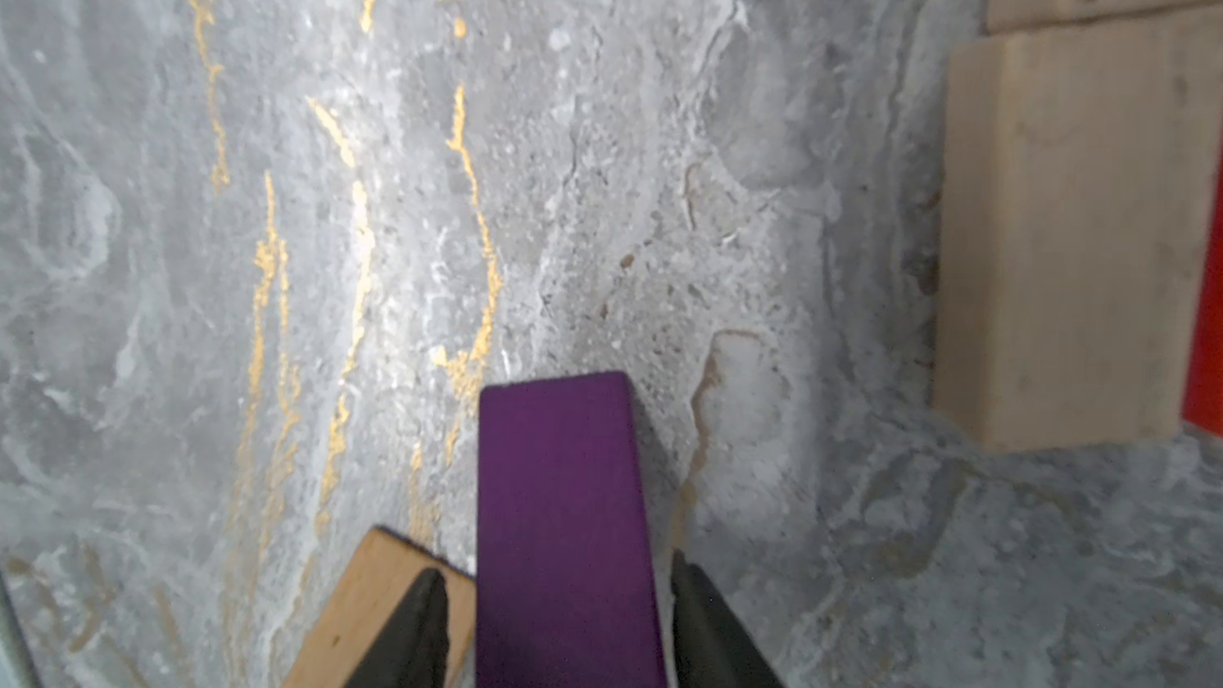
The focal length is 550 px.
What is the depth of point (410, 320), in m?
0.103
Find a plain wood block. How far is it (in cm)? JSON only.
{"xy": [1087, 111], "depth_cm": 7.8}
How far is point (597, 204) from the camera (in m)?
0.096
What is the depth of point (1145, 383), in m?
0.087
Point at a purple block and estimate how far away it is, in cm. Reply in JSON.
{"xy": [568, 672], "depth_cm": 7.1}
